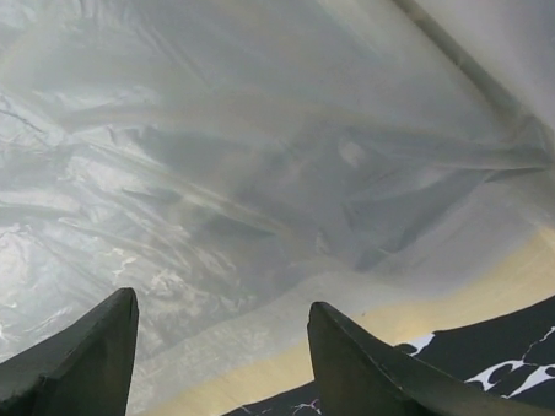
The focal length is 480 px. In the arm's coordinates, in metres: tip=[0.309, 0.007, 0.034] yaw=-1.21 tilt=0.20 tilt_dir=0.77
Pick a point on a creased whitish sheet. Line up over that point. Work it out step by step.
Creased whitish sheet: at (224, 131)
Spot straight below the gripper: (226, 251)
Gap right in the picture: about 0.000 m
Gap up in the picture: about 0.046 m
Picture right, in the arm's axes = (cos(yaw), sin(yaw)) = (cos(-1.21), sin(-1.21)) = (0.353, -0.936)
Picture up, in the arm's axes = (-sin(yaw), cos(yaw)) = (0.936, 0.353)
Move = gap right * picture right + gap up * picture up = 0.000 * (0.353, -0.936) + 0.046 * (0.936, 0.353) = (0.043, 0.016) m
Goal = tip + move = (0.309, 0.007) + (0.043, 0.016) = (0.352, 0.023) m
Distance to move = sqrt(0.043^2 + 0.016^2) = 0.046 m
Lined up to begin with (within 0.02 m)? 0.046 >= 0.02, so no
